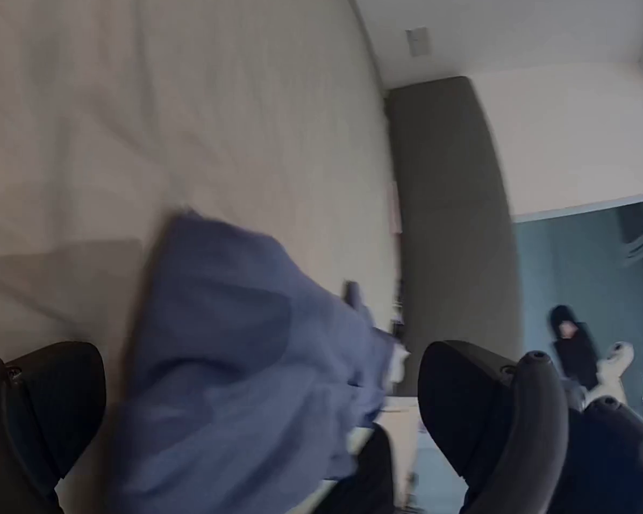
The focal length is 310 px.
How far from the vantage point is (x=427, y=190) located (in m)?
1.285

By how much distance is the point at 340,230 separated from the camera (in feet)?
1.176

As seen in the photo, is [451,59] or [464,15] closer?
[464,15]

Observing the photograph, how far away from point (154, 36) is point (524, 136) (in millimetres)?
1649

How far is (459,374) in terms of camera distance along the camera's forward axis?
0.082 meters

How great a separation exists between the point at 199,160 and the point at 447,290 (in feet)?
3.896

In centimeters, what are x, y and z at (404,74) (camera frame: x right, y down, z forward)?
(49.7, -96.4, 143.8)

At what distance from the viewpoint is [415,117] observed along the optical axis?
54.55 inches

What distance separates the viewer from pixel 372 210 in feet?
1.985

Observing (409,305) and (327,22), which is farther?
(409,305)

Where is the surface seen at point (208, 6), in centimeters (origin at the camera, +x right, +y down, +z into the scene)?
(-5.7, -13.7, 12.0)

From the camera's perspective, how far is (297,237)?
0.235 m

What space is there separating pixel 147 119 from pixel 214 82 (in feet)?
0.180

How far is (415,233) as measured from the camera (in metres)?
1.255

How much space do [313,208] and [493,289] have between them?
1093 mm

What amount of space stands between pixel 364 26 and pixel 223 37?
1277 millimetres

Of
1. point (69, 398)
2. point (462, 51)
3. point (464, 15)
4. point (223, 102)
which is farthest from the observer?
point (462, 51)

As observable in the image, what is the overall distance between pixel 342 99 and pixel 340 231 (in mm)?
211

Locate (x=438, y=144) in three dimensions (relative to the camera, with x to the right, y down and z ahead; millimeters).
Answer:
(567, -498, 1315)

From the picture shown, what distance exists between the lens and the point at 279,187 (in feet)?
0.669

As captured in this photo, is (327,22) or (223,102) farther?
(327,22)

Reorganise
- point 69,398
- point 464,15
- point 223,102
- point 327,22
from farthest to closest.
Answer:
point 464,15
point 327,22
point 223,102
point 69,398

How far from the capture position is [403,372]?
1131 millimetres
